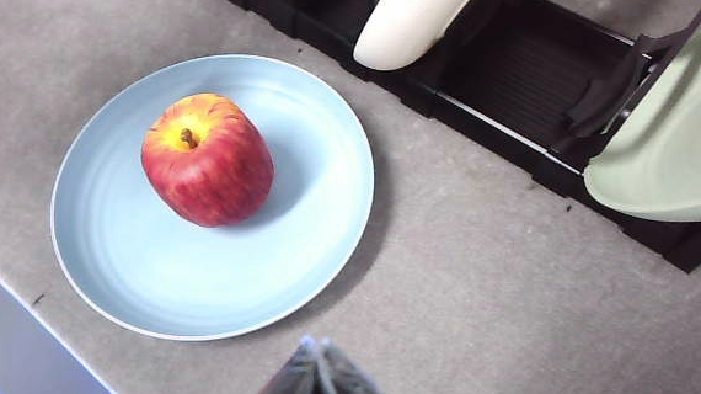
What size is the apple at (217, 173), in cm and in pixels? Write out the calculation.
Physical size ≈ 7.6 cm
Edge pixels: (165, 110), (251, 214)
Size in pixels = sqrt((251 - 165)^2 + (214 - 110)^2) = 135 px
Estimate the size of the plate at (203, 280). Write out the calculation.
Physical size ≈ 20.0 cm
Edge pixels: (62, 264), (363, 130)
Size in pixels = sqrt((363 - 62)^2 + (264 - 130)^2) = 329 px
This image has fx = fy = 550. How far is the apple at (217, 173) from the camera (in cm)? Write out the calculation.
Depth = focal length * physical size / size in pixels = 550 * 7.6 / 135 = 31.0 cm
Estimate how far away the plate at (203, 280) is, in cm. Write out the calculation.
Depth = focal length * physical size / size in pixels = 550 * 20.0 / 329 = 33.4 cm
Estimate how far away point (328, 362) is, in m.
0.117
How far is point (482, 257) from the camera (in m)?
0.330
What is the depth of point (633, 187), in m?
0.291
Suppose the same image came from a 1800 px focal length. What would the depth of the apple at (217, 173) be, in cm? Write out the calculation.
Depth = focal length * physical size / size in pixels = 1800 * 7.6 / 135 = 101.3 cm
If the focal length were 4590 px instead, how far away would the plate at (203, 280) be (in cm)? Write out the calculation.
Depth = focal length * physical size / size in pixels = 4590 * 20.0 / 329 = 279.0 cm
